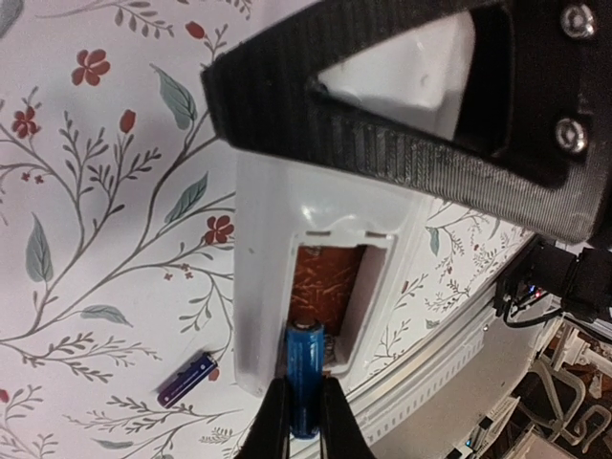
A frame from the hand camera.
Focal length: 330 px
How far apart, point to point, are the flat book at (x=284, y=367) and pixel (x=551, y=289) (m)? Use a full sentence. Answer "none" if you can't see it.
none
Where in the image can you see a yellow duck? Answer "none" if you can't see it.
none
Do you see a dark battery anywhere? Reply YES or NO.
YES.
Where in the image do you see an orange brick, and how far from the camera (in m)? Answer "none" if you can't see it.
none
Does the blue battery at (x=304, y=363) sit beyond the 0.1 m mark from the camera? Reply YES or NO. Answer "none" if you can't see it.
NO.
